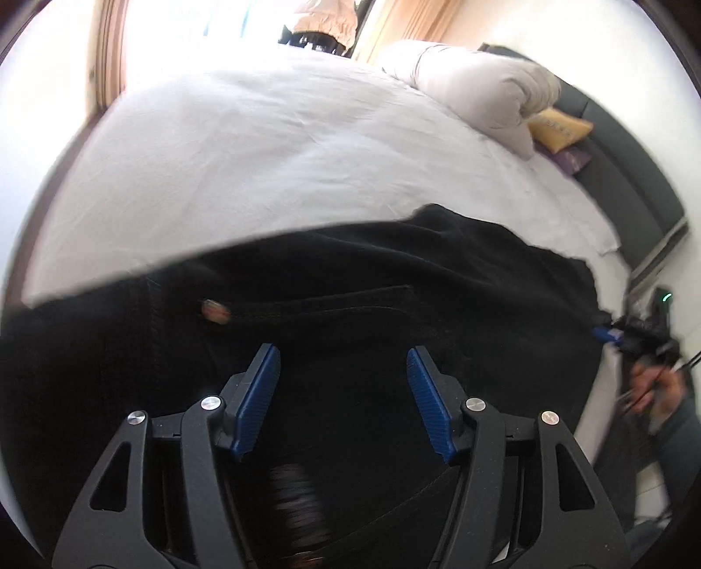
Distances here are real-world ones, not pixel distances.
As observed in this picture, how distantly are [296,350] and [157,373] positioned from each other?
0.069 meters

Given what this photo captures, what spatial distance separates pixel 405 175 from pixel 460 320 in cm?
23.8

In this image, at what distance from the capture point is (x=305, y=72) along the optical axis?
597mm

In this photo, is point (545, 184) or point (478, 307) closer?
point (478, 307)

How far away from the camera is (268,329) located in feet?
0.420

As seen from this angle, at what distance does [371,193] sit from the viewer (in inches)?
10.95

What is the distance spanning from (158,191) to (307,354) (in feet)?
0.583

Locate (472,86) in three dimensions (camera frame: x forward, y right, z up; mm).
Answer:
(784, 512, 787)

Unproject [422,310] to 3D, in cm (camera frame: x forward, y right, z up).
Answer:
(17.1, 5.0, -1.7)

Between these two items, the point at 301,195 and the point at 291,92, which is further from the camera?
the point at 291,92

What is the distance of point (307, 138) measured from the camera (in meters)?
0.312

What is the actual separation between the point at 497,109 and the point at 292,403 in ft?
3.845

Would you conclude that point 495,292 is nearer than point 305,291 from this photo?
No

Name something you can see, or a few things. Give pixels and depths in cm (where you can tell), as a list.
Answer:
- yellow cushion (558,128)
- white bed sheet (262,152): 25.8 cm

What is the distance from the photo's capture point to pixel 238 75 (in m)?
0.425

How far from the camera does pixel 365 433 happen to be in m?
0.119

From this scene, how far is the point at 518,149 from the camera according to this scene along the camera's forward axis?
0.934m

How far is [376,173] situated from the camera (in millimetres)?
314
